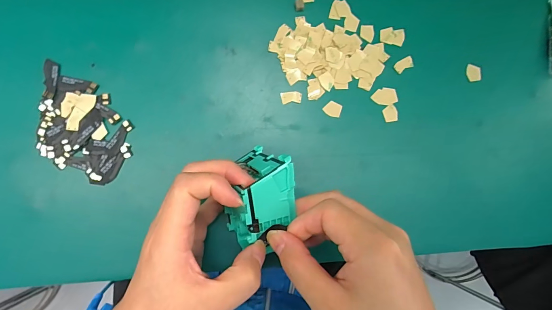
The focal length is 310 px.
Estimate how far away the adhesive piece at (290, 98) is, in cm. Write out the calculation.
Opposite edges: (280, 97), (301, 96)
Physical size: about 2.1 cm
Size in pixels = sqrt((301 - 280)^2 + (97 - 96)^2) = 21 px
Distance from the camera = focal length * physical size / size in pixels = 310 * 2.1 / 21 = 31.0 cm
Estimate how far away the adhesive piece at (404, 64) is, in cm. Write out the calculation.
Opposite edges: (394, 69), (412, 59)
Physical size: about 2.0 cm
Size in pixels = sqrt((412 - 394)^2 + (69 - 59)^2) = 21 px
Distance from the camera = focal length * physical size / size in pixels = 310 * 2.0 / 21 = 29.5 cm
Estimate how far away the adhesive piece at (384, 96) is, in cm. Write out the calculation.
Opposite edges: (370, 97), (397, 97)
Physical size: about 2.7 cm
Size in pixels = 397 - 370 = 27 px
Distance from the camera = focal length * physical size / size in pixels = 310 * 2.7 / 27 = 31.0 cm
